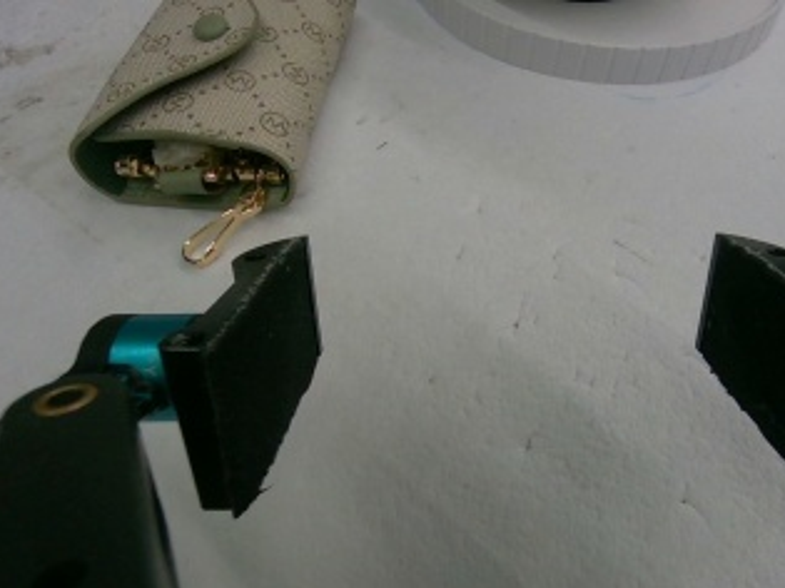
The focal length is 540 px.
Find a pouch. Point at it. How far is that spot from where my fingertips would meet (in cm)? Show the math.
Where the fingertips would meet: at (508, 330), depth ≈ 11.2 cm
Pouch: at (193, 135), depth ≈ 14.8 cm
Ahead = object depth − fingertip depth = 14.8 − 11.2 = 3.6 cm
Right of the fingertips ≈ -8.3 cm
Down from the fingertips ≈ -5.1 cm
Distance = √(ahead² + right² + down²) = √(3.6² + (-8.3)² + (-5.1)²) = 10.4 cm
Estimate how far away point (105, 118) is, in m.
0.14
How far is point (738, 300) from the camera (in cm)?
9.8
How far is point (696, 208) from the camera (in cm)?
17.3
